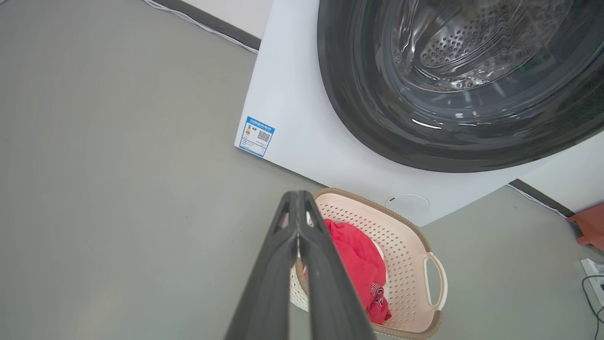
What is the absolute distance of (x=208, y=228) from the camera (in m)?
0.470

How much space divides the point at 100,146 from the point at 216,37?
0.575 metres

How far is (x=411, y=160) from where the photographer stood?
0.460 meters

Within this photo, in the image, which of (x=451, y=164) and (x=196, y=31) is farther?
(x=196, y=31)

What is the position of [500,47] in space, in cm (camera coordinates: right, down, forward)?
(31.4, -18.0, 34.5)

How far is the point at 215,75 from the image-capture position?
29.26 inches

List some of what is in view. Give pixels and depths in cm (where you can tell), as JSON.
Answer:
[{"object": "power strip", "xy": [593, 270]}, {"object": "basket", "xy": [406, 265], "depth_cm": 50.6}]

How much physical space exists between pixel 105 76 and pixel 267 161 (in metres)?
0.486

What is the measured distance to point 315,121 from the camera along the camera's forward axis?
0.483 metres

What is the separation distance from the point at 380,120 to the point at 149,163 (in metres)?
0.496

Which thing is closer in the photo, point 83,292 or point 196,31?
point 83,292

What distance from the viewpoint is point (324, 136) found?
509mm

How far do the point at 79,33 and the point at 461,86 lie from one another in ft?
3.267

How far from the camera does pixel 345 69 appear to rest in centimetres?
37.8

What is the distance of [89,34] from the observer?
64.9 cm

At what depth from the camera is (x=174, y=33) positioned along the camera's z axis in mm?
788

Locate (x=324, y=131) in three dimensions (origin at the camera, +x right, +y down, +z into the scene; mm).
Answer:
(51, -66, 497)

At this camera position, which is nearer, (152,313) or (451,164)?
(152,313)
